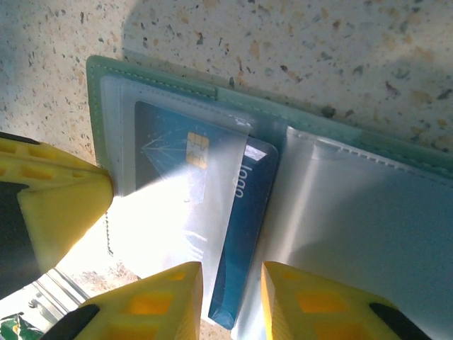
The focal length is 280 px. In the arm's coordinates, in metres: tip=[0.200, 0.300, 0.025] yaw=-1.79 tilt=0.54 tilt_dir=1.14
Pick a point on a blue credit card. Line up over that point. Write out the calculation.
Blue credit card: at (249, 212)
Where the gripper would land: (244, 260)
Offset right in the picture ~ 0.002 m
Offset up in the picture ~ 0.021 m
Picture right, in the arm's axes = (cos(yaw), sin(yaw)) = (cos(-1.79), sin(-1.79)) = (-0.217, -0.976)
Picture up, in the arm's axes = (-sin(yaw), cos(yaw)) = (0.976, -0.217)
Move = offset right * picture right + offset up * picture up = 0.002 * (-0.217, -0.976) + 0.021 * (0.976, -0.217) = (0.020, -0.007) m
Target = tip + move = (0.200, 0.300) + (0.020, -0.007) = (0.220, 0.293) m
Length of the move = sqrt(0.020**2 + (-0.007)**2) = 0.021 m
Lined up already (within 0.02 m)? 0.021 >= 0.02, so no
